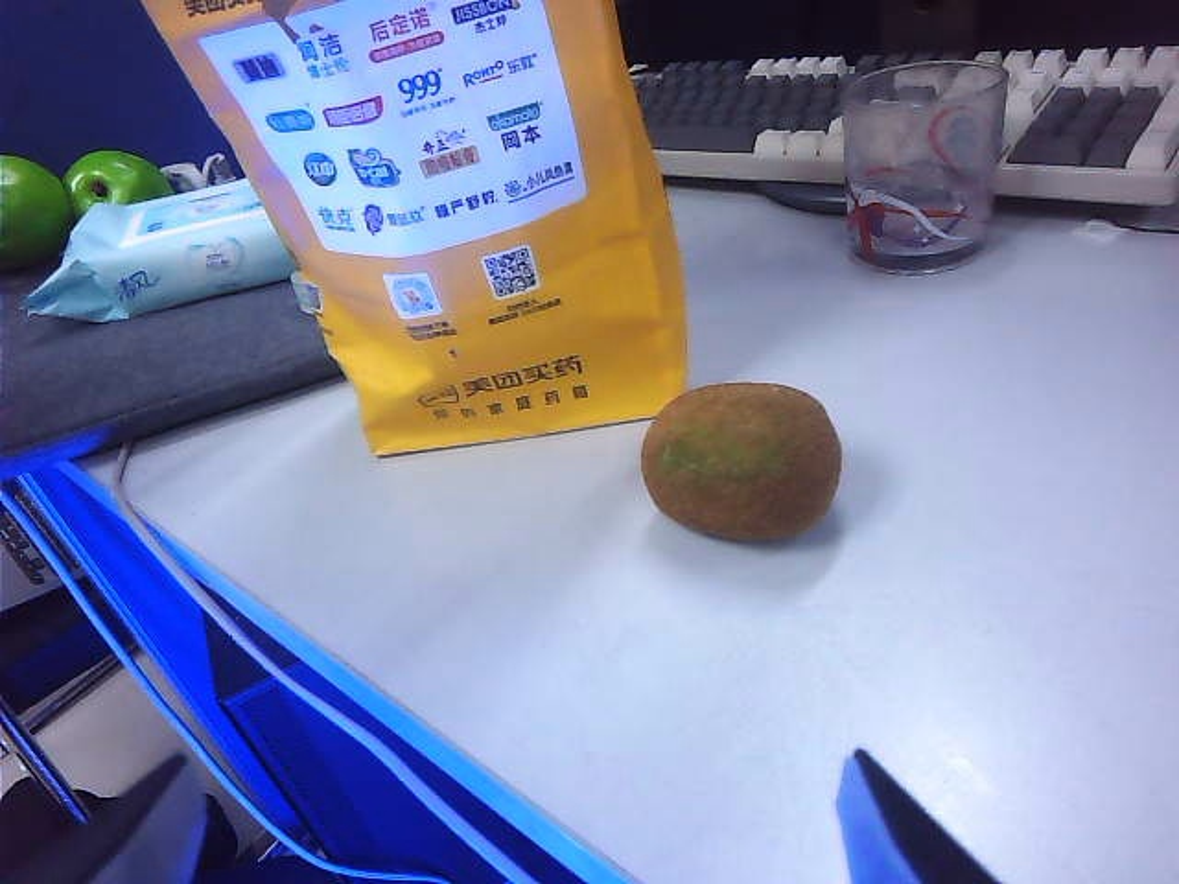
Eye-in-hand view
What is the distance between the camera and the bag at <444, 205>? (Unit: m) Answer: 0.306
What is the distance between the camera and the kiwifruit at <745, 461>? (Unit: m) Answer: 0.281
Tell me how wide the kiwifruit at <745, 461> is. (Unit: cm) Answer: 7.1
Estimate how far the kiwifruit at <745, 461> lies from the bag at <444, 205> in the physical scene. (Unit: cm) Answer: 14.3
